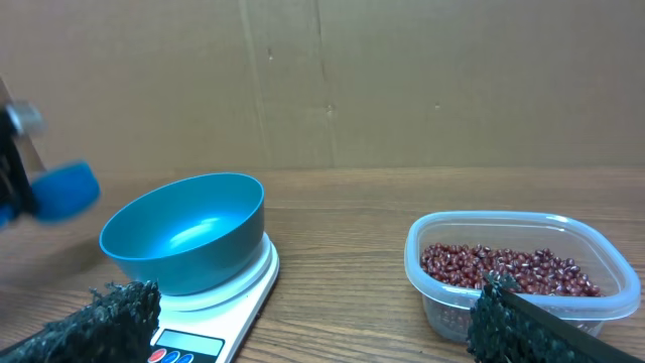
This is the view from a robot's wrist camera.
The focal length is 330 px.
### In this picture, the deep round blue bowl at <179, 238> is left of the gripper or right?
Left

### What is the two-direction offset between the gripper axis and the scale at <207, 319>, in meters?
Left 0.108 m / down 0.177 m

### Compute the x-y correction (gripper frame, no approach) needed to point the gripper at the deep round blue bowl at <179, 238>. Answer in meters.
Left 0.175 m / down 0.161 m

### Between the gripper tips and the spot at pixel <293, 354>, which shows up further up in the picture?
The gripper tips

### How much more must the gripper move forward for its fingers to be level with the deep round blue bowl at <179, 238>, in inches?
10.3 in

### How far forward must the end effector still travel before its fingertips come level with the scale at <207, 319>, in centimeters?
15.3 cm

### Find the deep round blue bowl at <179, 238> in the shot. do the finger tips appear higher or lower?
Lower

